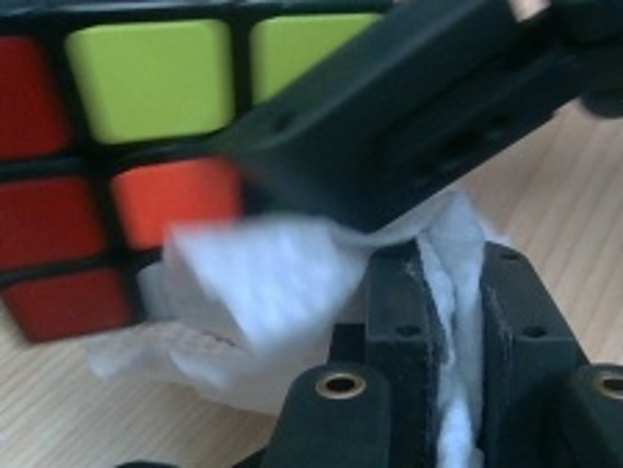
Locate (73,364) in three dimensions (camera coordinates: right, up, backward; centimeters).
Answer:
(-5.9, -3.3, -15.7)

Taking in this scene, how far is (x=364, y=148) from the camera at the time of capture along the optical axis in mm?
63

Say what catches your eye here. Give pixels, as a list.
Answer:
- crumpled white tissue [258, 283]

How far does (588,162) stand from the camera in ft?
0.653

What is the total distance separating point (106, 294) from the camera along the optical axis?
94 millimetres

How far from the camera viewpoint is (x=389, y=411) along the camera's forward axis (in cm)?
7.7

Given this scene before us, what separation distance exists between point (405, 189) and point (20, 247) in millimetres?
44

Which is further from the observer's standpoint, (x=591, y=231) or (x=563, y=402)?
(x=591, y=231)

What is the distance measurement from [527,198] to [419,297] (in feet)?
0.355

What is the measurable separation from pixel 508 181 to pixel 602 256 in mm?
39

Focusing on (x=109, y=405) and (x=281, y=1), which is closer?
(x=281, y=1)

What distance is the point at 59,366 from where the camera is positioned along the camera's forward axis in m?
0.156

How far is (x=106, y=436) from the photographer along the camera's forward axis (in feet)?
0.477

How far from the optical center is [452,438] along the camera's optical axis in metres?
0.092

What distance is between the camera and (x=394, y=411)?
88 mm

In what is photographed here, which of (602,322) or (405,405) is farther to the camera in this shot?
(602,322)

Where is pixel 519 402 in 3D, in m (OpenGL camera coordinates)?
(0.031, -0.025, -0.085)

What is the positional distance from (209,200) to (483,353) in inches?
2.09
